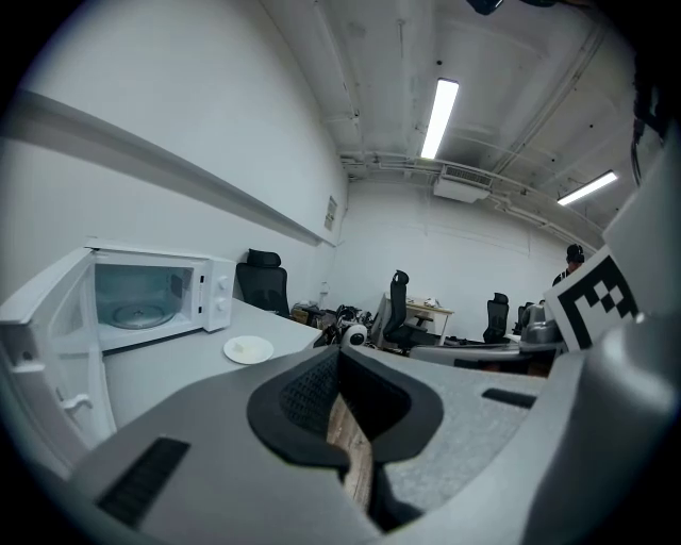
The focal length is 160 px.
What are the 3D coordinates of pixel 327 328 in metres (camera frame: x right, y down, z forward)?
(-0.148, 0.714, 1.898)

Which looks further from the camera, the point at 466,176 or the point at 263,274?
the point at 466,176

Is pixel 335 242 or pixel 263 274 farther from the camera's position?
pixel 335 242

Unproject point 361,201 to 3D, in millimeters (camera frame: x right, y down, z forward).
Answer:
(478, -1492, 3322)

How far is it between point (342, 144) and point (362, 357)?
3.084 meters

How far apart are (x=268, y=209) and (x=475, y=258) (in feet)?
12.042

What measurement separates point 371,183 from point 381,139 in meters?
1.143

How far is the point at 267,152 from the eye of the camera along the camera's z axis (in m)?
1.113

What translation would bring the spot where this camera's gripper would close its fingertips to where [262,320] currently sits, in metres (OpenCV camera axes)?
(-0.357, 0.177, 0.561)

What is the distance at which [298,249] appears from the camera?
88.29 inches

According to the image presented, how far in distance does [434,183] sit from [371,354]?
3685 mm

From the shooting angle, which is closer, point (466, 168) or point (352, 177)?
point (466, 168)

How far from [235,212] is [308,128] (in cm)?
132.6

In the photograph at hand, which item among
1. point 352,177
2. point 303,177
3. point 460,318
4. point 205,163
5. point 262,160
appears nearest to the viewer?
point 205,163

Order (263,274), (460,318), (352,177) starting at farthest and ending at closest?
(352,177), (460,318), (263,274)

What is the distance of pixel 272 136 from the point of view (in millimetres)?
1100

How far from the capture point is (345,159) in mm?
2623

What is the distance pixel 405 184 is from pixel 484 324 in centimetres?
338.2

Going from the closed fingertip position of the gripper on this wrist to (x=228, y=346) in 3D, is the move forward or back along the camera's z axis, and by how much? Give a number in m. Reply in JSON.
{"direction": "forward", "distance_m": 0.292}

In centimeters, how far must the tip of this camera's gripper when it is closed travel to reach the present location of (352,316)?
230.4

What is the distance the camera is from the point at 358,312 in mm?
2658

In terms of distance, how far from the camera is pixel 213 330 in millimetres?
468

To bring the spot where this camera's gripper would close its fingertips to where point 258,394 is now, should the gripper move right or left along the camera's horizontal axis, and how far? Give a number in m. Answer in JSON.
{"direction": "left", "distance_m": 0.041}

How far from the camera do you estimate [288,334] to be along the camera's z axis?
0.605 m

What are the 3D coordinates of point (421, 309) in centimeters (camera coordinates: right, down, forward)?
(112.2, 53.2, 201.3)

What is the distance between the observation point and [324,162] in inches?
81.75

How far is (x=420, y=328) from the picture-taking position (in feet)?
5.074
